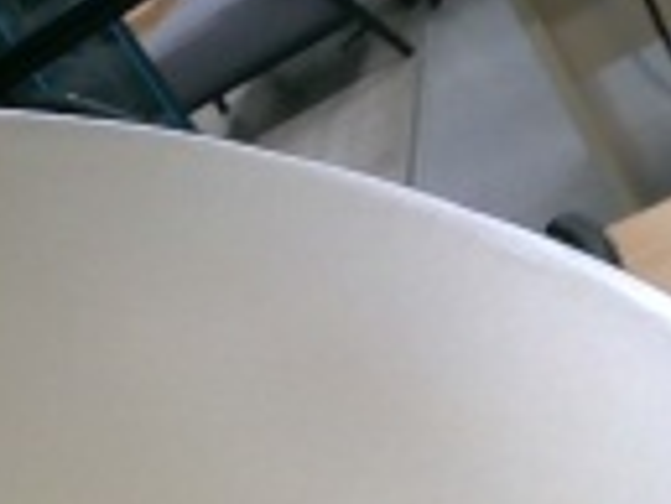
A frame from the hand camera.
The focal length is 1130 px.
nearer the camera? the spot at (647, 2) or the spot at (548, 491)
the spot at (548, 491)
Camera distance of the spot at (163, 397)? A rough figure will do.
0.1 metres
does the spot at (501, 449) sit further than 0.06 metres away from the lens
yes
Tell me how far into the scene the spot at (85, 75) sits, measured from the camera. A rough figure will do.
1.8 metres
